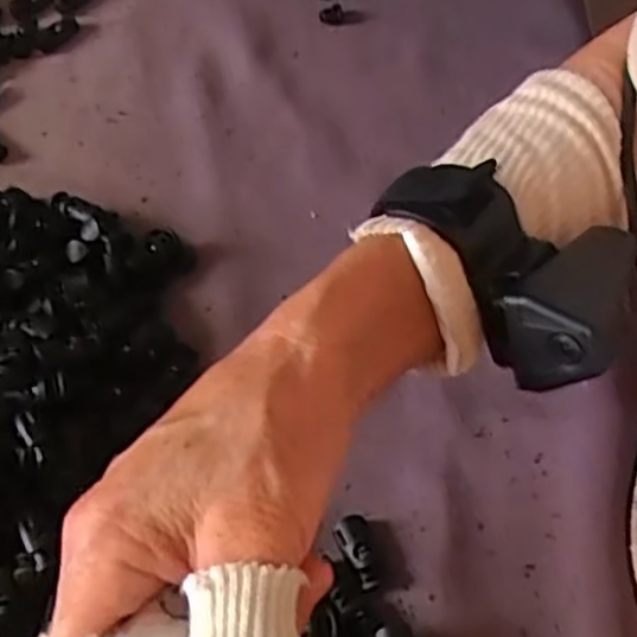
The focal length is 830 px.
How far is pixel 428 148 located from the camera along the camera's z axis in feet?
1.445

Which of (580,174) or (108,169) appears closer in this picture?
(580,174)

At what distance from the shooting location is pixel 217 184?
0.427 metres

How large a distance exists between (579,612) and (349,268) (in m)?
0.164

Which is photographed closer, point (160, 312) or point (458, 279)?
point (458, 279)

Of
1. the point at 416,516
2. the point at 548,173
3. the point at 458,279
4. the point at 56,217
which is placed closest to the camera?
the point at 458,279

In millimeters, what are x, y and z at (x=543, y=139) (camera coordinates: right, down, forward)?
(85, -69, 312)

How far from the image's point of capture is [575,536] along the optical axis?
343 millimetres

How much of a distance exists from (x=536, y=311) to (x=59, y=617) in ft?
0.521

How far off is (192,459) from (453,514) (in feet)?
0.529

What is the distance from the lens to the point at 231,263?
1.323 feet

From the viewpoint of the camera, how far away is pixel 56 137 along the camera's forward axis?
0.445 meters

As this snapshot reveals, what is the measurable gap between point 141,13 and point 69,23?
1.76 inches

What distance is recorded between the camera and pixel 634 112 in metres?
0.324

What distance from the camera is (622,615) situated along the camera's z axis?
12.71 inches

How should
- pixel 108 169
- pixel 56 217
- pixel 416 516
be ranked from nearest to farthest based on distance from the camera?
pixel 416 516, pixel 56 217, pixel 108 169

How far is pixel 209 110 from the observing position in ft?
1.493

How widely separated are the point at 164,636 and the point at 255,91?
32.6cm

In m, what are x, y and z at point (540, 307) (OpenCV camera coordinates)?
(0.068, -0.005, 0.259)

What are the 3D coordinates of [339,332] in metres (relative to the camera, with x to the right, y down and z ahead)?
(0.006, 0.003, 0.247)

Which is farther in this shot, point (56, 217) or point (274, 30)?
point (274, 30)

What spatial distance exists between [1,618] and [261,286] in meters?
0.177

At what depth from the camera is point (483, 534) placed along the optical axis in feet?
1.135
